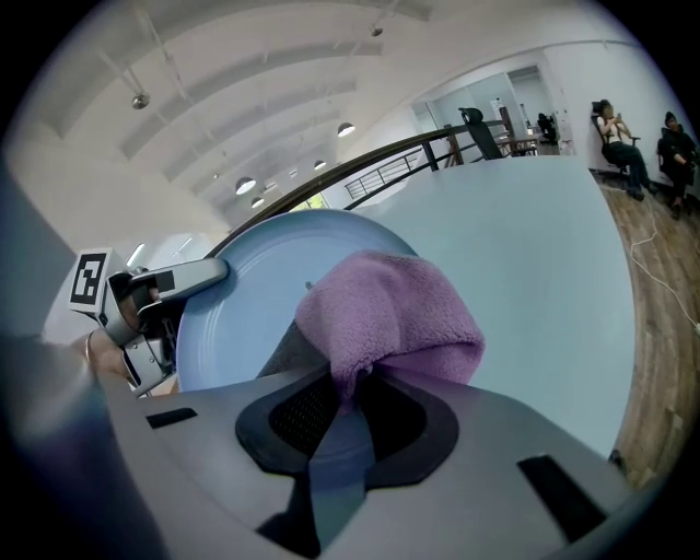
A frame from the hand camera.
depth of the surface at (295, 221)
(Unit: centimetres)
16.3 centimeters

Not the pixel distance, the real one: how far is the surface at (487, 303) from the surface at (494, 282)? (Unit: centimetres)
2.3 centimeters

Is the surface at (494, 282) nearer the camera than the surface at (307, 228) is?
Yes

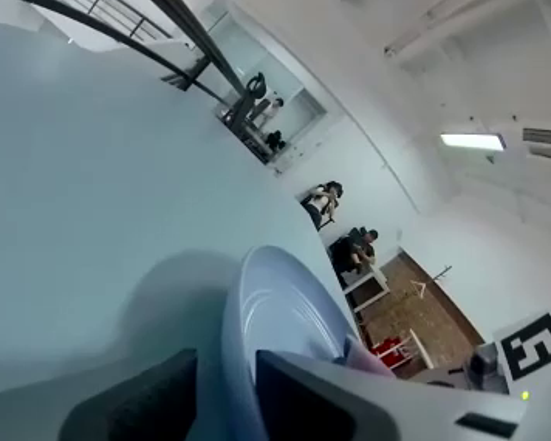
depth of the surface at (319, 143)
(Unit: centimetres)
402.0 centimeters

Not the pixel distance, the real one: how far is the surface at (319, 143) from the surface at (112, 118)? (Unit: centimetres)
408.2 centimeters

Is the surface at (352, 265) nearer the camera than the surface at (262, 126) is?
Yes

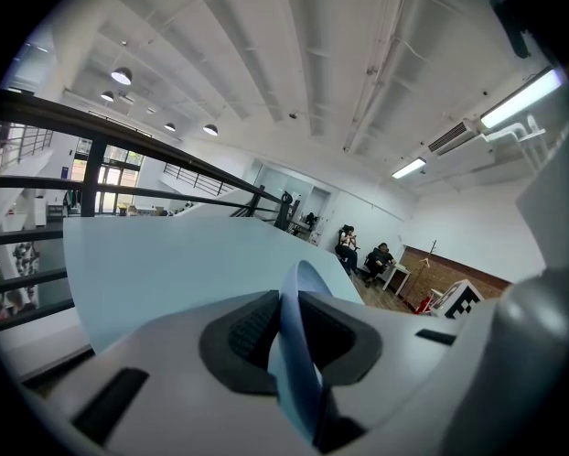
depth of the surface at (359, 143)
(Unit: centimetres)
313.8 centimeters

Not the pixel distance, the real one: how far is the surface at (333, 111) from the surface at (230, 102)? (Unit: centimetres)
303.0 centimeters

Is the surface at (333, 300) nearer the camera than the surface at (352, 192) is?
Yes

